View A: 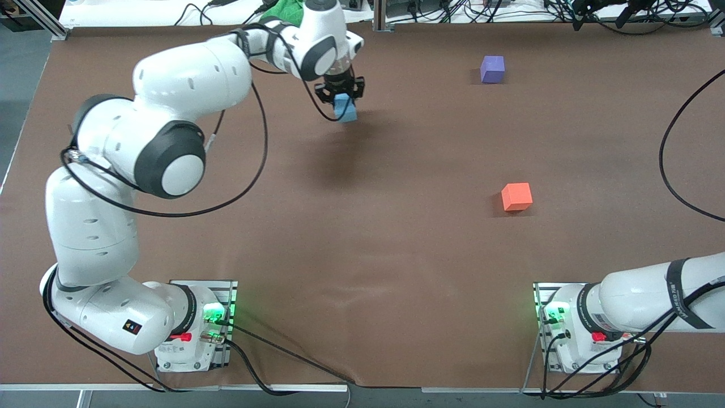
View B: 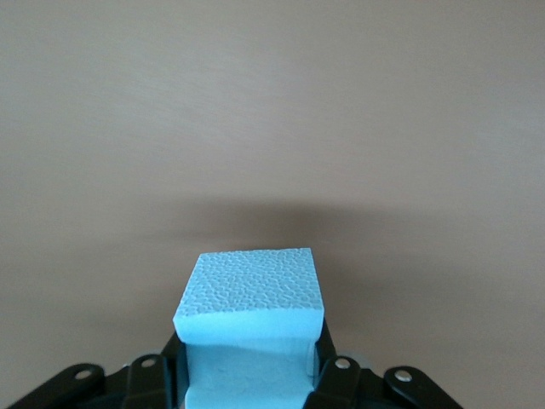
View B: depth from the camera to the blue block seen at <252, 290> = 15.4cm
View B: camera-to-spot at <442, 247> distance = 26.3cm
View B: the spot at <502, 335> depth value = 27.8cm
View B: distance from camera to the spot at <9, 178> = 24.3cm
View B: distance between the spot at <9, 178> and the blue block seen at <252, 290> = 21.6cm
